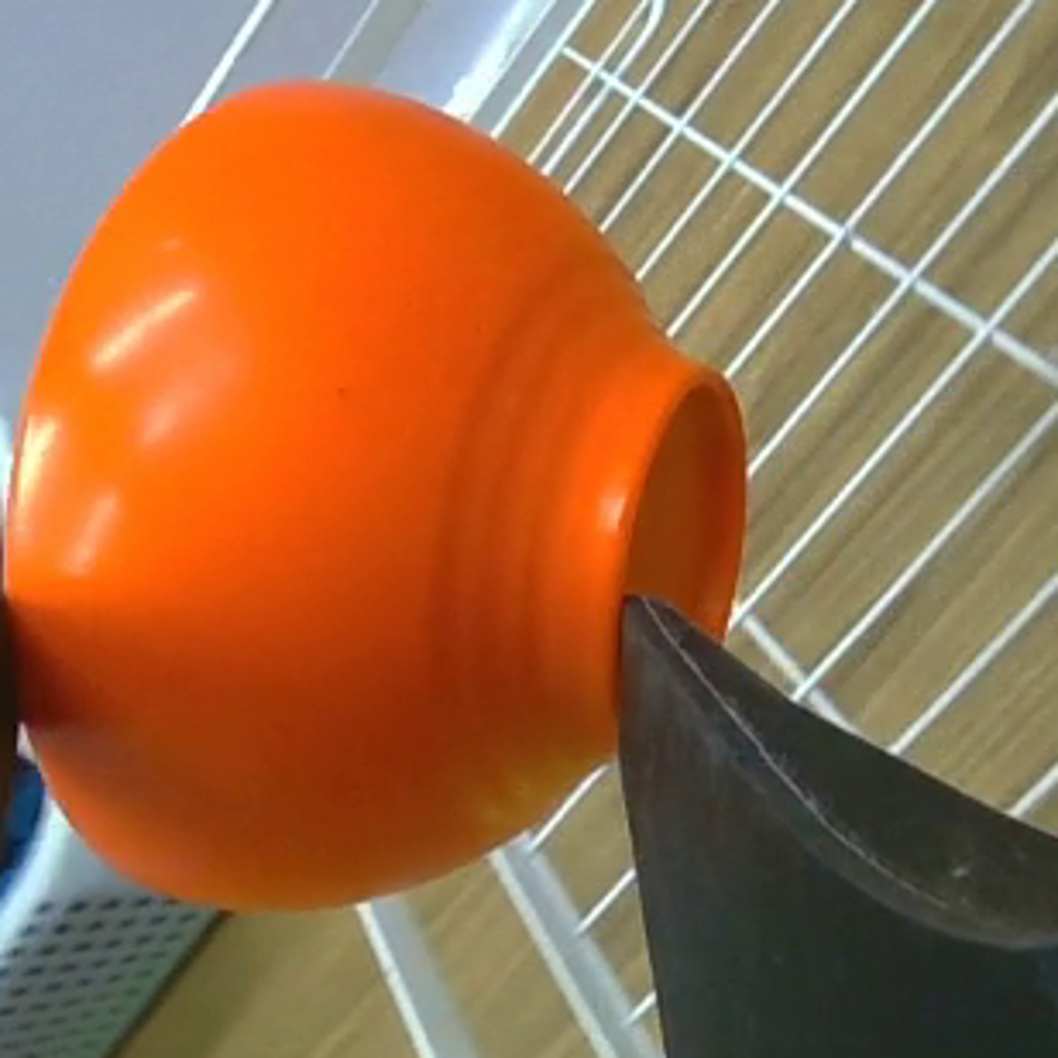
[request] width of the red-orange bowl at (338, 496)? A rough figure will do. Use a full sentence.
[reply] A gripper closing on the red-orange bowl at (338, 496) needs an opening of about 8cm.
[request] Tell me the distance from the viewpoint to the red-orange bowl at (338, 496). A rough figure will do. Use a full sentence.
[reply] The z-distance from the camera to the red-orange bowl at (338, 496) is 13cm.
